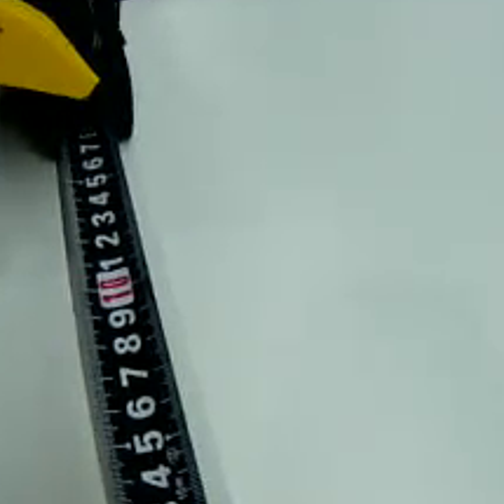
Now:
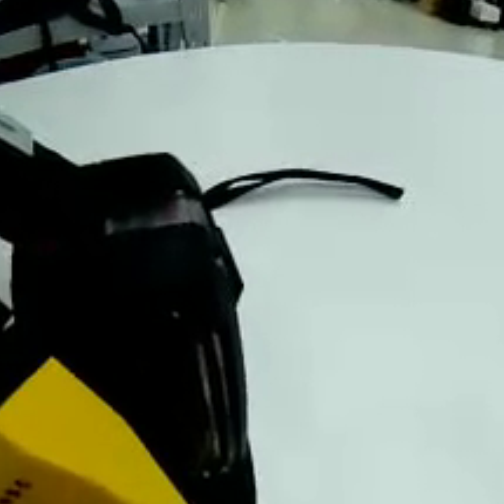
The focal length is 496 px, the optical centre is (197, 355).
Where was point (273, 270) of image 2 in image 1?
[168, 23]
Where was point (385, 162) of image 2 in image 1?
out of view
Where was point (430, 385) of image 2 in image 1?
[277, 68]
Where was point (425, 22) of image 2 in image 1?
out of view
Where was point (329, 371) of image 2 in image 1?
[202, 64]
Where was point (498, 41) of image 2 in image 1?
out of view
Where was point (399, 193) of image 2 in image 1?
out of view
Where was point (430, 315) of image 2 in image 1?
[283, 37]
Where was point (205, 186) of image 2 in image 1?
out of view
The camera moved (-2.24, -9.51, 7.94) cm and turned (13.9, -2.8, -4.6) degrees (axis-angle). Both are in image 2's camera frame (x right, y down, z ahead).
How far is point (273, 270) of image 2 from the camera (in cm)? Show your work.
Same point in image 1: (168, 23)
Lens distortion: too large to triangulate
Depth ≈ 20.2 cm
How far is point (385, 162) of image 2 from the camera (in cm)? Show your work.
Same point in image 1: out of view, so can't triangulate
Depth ≈ 25.7 cm
